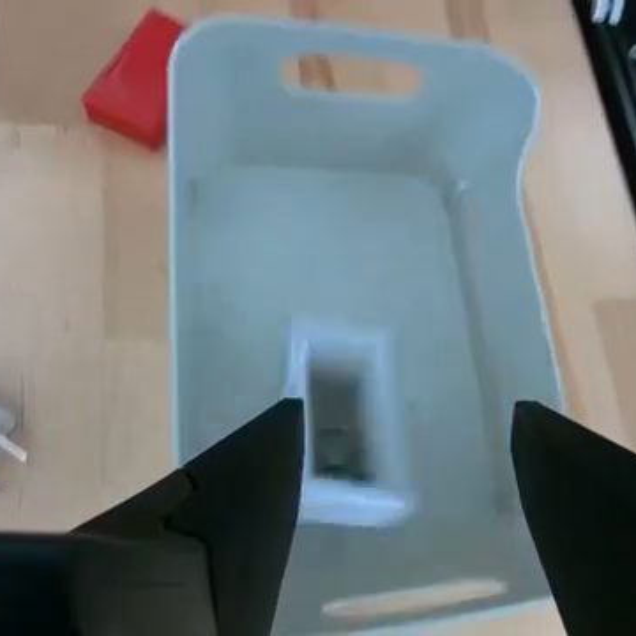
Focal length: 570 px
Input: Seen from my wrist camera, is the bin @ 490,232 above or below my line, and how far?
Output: To bring the jaws onto the bin @ 490,232 vertically in the wrist view, the gripper should travel 0.7 centimeters up.
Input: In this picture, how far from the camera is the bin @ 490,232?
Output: The distance between the lens and the bin @ 490,232 is 25.4 centimeters.
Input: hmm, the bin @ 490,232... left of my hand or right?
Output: To reach the bin @ 490,232, the hand has to go right.
